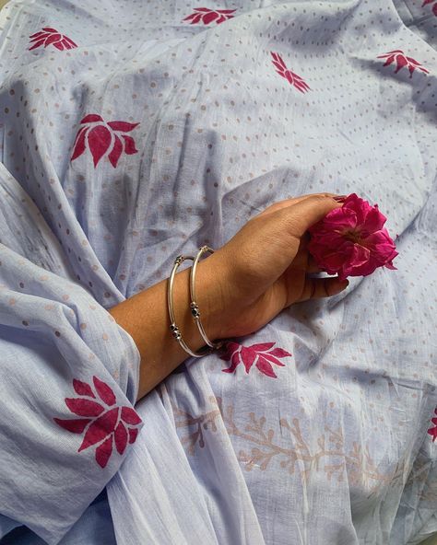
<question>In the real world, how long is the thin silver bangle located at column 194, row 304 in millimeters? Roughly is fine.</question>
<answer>around 62 millimetres</answer>
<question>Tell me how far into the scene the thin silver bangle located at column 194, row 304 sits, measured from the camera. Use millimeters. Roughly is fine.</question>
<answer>I'd say 531 millimetres.</answer>
